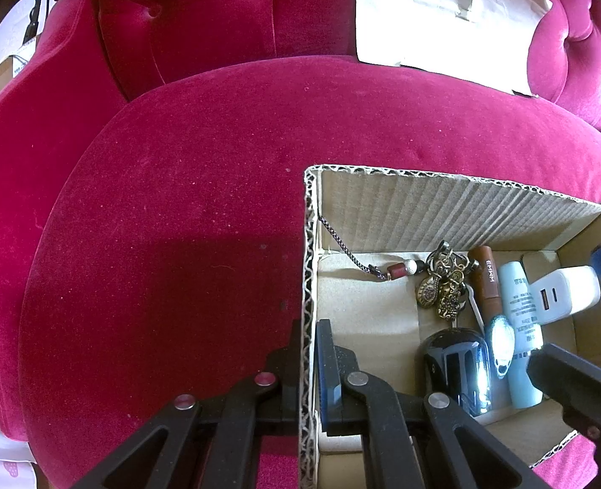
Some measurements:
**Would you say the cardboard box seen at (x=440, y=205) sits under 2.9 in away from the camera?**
no

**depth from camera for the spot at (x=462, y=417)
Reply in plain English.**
Looking through the camera, the spot at (x=462, y=417) is about 51 mm away.

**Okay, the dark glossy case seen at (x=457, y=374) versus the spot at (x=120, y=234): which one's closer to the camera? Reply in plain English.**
The nearer to the camera, of the dark glossy case seen at (x=457, y=374) and the spot at (x=120, y=234), is the dark glossy case seen at (x=457, y=374).

